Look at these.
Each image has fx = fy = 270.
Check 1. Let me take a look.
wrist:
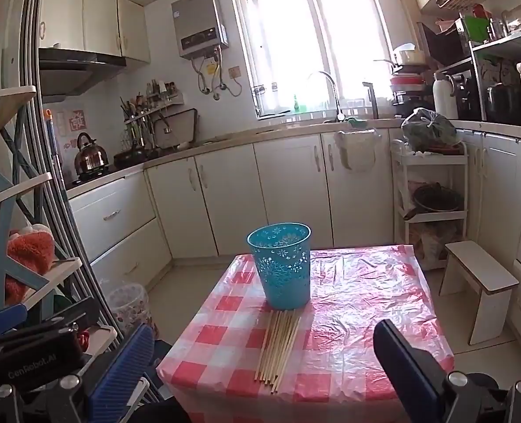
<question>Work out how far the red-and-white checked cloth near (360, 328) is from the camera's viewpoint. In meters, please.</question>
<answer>0.445 metres</answer>
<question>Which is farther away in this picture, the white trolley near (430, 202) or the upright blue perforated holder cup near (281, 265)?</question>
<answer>the white trolley</answer>
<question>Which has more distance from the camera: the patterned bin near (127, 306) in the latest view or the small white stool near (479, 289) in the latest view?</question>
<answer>the patterned bin</answer>
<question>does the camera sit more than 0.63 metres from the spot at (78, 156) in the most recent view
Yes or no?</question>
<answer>yes</answer>
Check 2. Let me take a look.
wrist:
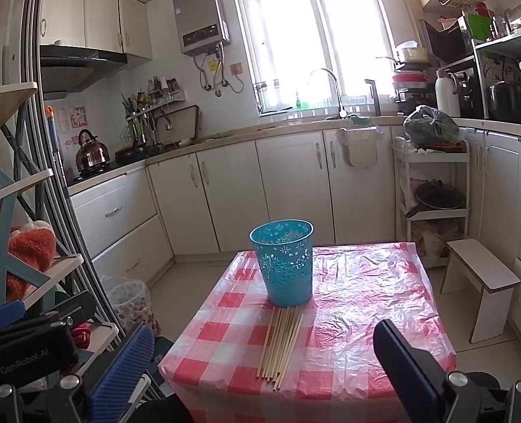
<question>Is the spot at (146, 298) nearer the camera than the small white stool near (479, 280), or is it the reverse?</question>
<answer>the small white stool near (479, 280)</answer>
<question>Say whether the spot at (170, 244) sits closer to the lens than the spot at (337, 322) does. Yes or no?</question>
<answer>no</answer>
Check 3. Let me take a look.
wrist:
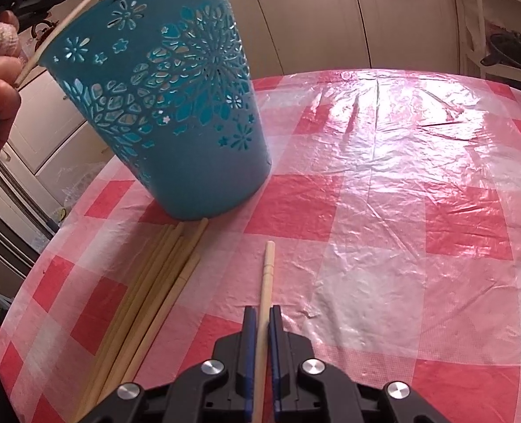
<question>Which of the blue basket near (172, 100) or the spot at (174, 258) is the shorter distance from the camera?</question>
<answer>the blue basket near (172, 100)</answer>
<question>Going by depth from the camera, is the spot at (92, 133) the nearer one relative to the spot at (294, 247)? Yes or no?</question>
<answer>no</answer>
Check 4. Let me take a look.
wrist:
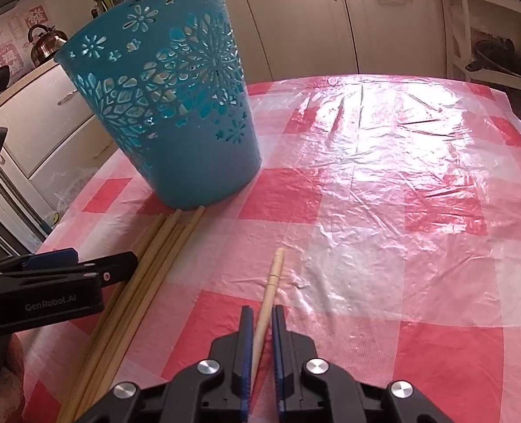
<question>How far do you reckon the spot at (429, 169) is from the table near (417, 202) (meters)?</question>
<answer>0.038 metres</answer>
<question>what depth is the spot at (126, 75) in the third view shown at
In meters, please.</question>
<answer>0.109 metres</answer>
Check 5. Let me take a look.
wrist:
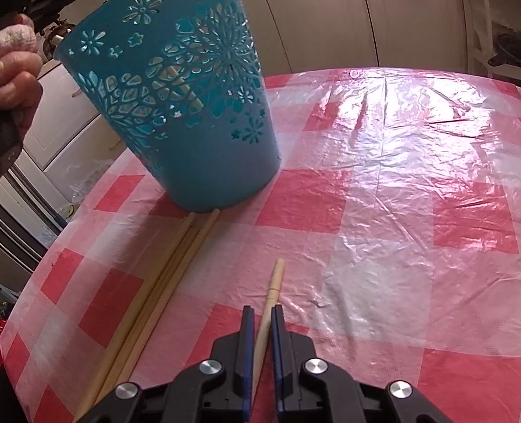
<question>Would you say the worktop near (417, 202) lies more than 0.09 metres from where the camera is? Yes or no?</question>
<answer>yes</answer>
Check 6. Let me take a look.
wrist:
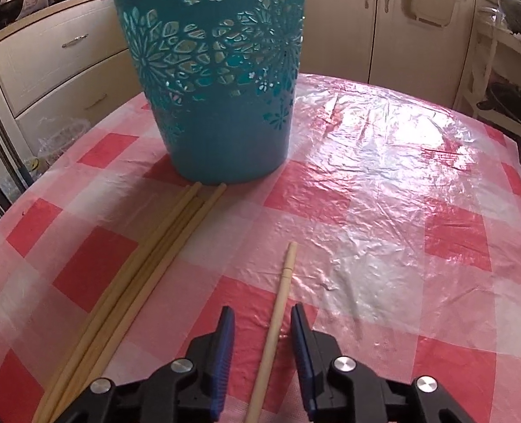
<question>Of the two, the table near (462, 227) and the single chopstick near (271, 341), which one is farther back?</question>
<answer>the table</answer>
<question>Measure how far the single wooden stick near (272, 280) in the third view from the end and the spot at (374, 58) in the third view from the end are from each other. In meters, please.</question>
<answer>1.080 metres</answer>
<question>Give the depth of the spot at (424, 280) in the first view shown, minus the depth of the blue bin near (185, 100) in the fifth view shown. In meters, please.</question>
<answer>0.398 metres</answer>
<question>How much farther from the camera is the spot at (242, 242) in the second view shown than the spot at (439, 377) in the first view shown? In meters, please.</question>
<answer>1.642 metres</answer>
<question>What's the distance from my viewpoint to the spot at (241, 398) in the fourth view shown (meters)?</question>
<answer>0.064 metres</answer>
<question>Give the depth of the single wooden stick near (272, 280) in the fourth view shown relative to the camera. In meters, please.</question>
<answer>0.141 metres</answer>
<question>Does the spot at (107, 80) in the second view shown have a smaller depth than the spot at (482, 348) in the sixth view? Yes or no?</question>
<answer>no</answer>
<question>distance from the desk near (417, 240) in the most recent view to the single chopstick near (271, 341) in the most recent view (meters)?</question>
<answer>0.112 metres</answer>
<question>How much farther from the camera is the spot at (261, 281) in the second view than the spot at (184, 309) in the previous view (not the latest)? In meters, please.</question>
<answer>0.526 metres</answer>
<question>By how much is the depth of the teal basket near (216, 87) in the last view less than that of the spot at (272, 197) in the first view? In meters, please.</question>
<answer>1.419 metres</answer>
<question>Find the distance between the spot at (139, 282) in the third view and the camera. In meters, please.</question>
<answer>0.169 metres</answer>
